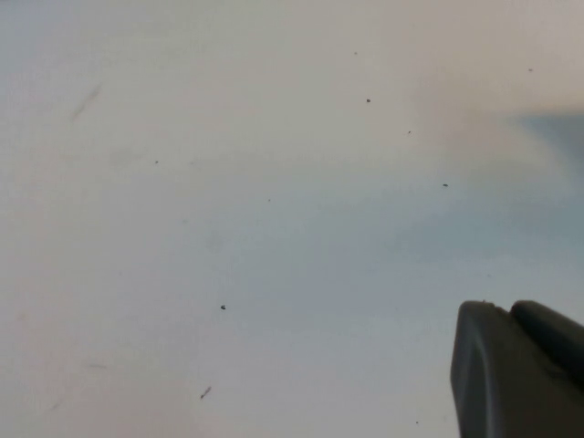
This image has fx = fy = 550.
Relative to the camera, the surface at (505, 249) sits at a depth of 30 cm.
The range from the camera to the surface at (85, 143) is 42 cm.
The 3D distance between the surface at (85, 143) and the surface at (505, 249) comes to 30 cm.
The camera is separated from the surface at (189, 88) by 46 cm.
